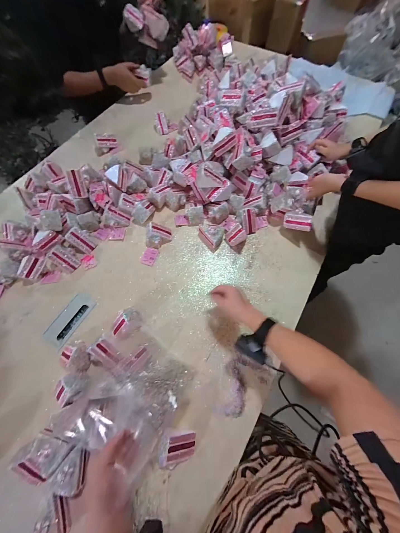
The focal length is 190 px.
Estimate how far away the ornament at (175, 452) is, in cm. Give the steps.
Edges: (171, 431), (171, 469)
Real span: about 8.9 cm
Apparent span = 469 - 431 = 38 px
Depth = focal length * real span / apparent span = 190 * 8.9 / 38 = 44.5 cm
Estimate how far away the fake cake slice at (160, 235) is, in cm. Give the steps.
Edges: (156, 223), (156, 248)
Real span: about 8.6 cm
Apparent span = 248 - 223 = 25 px
Depth = focal length * real span / apparent span = 190 * 8.6 / 25 = 65.4 cm
